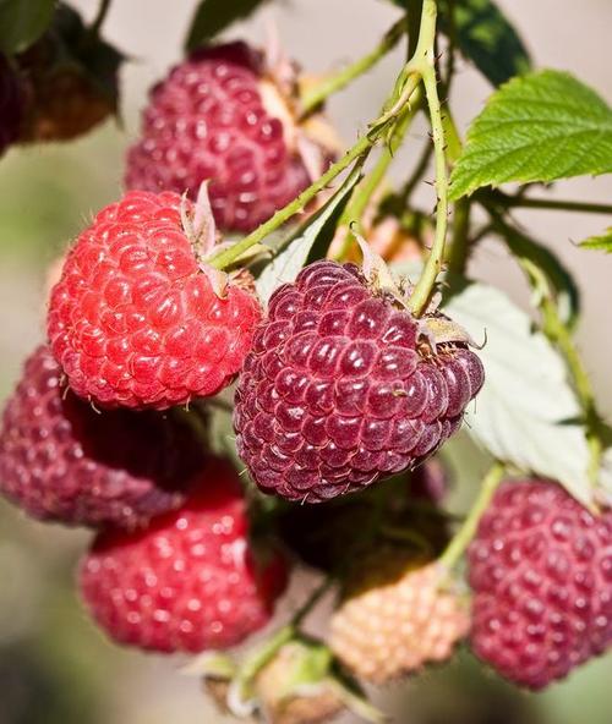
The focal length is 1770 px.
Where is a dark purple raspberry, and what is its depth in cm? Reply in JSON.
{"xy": [344, 389], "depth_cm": 14.6}
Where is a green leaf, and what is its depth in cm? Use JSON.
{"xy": [523, 393], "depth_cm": 18.0}
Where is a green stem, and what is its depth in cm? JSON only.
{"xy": [564, 350], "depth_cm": 18.1}
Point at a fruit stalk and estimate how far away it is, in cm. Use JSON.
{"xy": [376, 175], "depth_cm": 16.7}
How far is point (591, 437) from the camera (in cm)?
18.2
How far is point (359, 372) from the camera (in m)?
0.147
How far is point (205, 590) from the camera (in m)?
0.207
